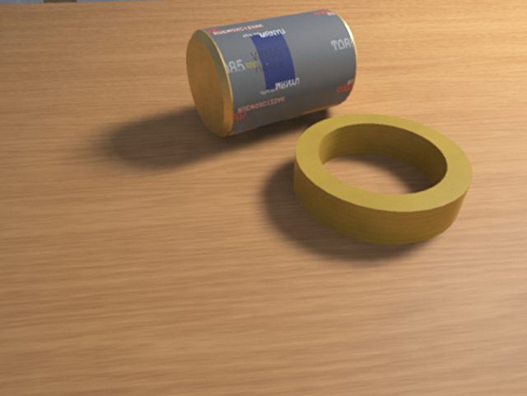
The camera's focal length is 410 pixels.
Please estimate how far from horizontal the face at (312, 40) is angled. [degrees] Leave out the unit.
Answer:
41
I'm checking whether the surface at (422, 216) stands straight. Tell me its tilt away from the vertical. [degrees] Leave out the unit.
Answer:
0
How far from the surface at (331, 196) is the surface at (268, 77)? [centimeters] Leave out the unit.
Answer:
9.8
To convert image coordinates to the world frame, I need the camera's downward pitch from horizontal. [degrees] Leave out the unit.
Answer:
40
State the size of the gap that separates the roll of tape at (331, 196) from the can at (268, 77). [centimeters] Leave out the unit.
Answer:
2.5
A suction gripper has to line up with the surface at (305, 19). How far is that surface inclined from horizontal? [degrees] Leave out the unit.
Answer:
9
